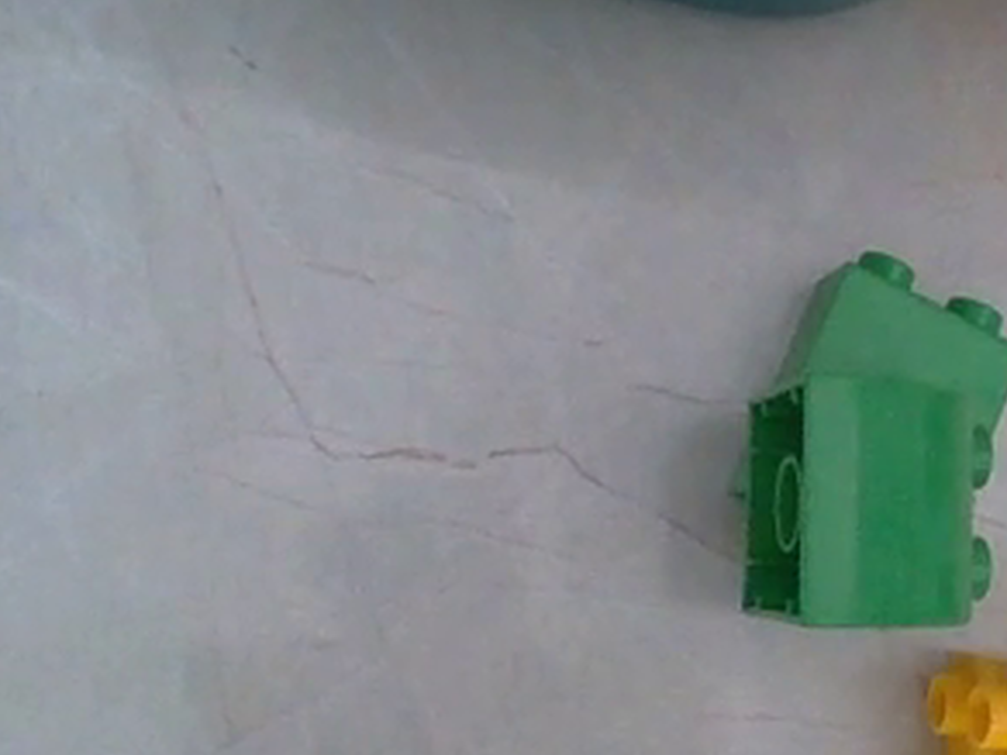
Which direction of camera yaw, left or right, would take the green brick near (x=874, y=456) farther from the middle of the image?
Left.
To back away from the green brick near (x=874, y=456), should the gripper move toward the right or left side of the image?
Left.
